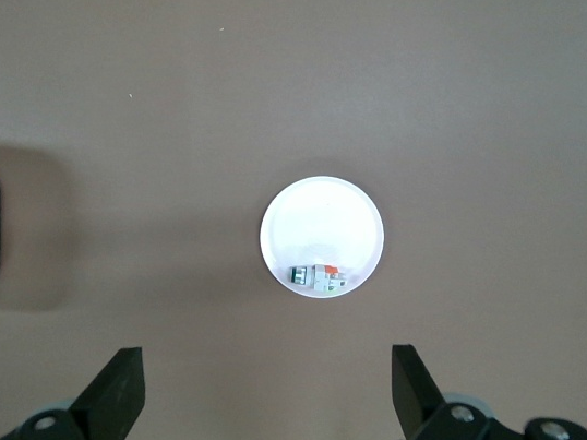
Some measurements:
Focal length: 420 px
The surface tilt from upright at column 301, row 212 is 87 deg.
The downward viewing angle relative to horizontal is 81 deg.
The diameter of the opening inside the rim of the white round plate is 7 in.
